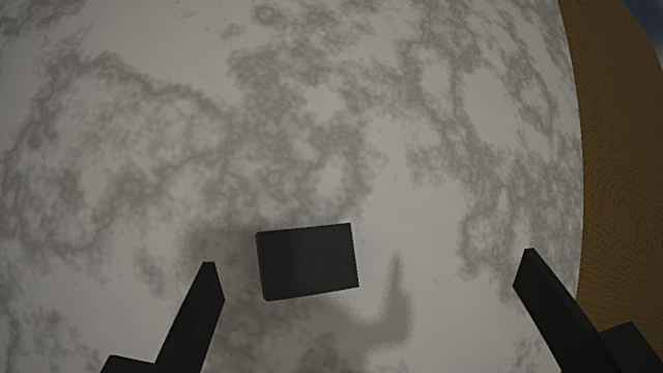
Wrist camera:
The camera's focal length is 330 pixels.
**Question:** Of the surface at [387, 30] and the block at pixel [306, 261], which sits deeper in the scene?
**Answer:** surface at [387, 30]

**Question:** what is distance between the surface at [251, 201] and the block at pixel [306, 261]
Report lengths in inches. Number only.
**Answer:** 2.0

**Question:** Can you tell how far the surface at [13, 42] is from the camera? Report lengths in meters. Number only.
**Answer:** 0.159

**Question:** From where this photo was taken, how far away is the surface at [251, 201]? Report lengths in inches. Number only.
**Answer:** 7.8

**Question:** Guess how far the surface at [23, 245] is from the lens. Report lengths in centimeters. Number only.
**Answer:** 14.3

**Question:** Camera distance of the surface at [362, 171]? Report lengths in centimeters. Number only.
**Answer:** 22.5

